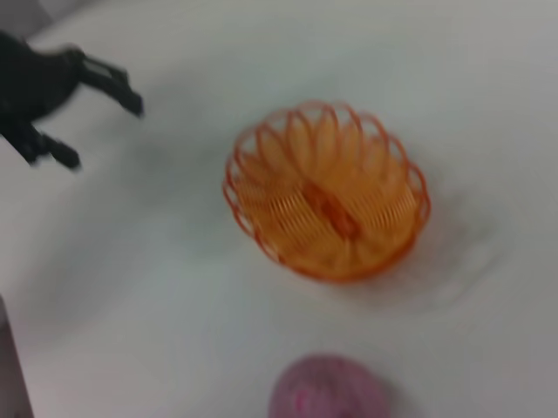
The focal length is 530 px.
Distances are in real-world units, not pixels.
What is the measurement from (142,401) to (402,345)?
0.596 ft

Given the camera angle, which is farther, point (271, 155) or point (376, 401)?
point (271, 155)

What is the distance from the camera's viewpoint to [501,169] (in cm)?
38.3

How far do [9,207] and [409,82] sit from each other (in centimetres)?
42.0

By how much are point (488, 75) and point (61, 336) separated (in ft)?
1.338

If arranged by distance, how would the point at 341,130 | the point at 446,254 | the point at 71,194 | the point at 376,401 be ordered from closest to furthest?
the point at 376,401 < the point at 446,254 < the point at 341,130 < the point at 71,194

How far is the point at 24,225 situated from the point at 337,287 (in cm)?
33.7

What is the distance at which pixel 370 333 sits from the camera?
13.42 inches

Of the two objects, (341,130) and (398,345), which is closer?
(398,345)

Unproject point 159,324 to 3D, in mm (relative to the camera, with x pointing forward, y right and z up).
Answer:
(400, -94, -86)

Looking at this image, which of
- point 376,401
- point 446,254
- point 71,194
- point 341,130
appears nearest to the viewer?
point 376,401

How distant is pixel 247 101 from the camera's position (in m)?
0.531

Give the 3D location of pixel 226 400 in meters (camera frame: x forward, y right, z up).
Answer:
(0.347, -0.038, -0.124)

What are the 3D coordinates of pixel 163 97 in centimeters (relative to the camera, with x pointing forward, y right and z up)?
(58.4, -13.4, 12.4)

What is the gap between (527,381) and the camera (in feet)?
0.969

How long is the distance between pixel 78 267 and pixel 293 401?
26.7 centimetres

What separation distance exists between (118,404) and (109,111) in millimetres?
350

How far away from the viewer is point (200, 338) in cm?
38.1

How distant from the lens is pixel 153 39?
671 mm

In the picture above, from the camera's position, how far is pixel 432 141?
0.420 m

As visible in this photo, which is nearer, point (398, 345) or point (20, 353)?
point (398, 345)

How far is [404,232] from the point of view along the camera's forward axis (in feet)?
1.141

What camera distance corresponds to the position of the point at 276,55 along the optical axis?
561 millimetres
